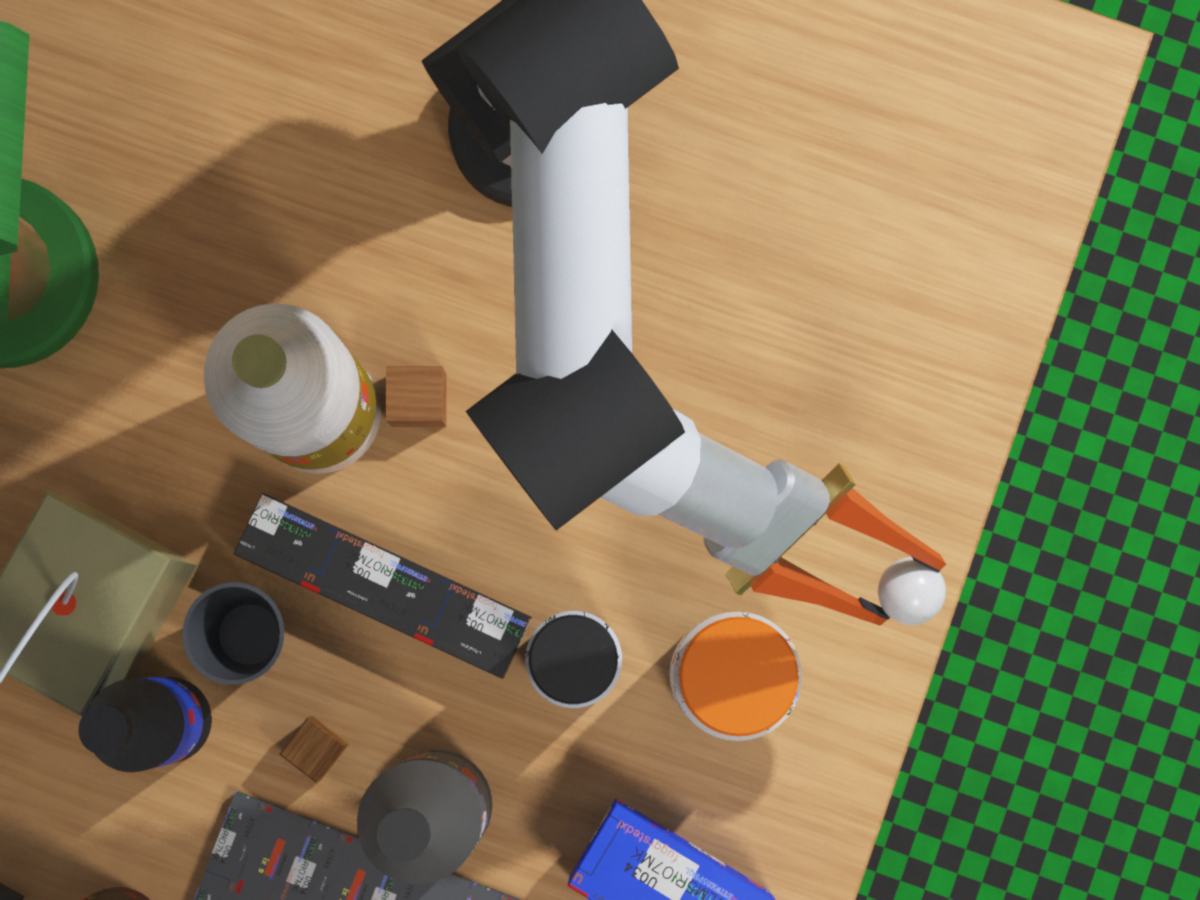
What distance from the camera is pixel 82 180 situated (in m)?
1.79

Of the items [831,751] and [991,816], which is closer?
[831,751]

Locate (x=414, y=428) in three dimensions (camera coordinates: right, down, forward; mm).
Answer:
(-130, -15, 1775)

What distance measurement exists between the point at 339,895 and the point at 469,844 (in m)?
0.21

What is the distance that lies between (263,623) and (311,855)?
16.4cm

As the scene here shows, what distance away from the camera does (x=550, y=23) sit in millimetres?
1325

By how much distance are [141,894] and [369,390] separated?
38.6cm

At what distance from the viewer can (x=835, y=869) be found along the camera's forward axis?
175.0cm

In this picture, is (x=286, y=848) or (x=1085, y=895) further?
(x=1085, y=895)

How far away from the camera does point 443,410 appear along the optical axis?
174.4 centimetres

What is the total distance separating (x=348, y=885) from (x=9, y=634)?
0.29 m

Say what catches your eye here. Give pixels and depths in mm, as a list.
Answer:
- bottle (292, 389): 1501 mm

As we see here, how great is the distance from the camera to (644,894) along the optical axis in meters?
1.67

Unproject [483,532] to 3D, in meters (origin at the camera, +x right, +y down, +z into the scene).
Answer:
(-0.082, 0.058, 1.769)

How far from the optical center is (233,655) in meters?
1.76

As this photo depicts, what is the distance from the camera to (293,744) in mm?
1726

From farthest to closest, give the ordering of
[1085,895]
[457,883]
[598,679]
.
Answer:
[1085,895] → [457,883] → [598,679]

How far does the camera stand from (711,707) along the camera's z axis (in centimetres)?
163.5
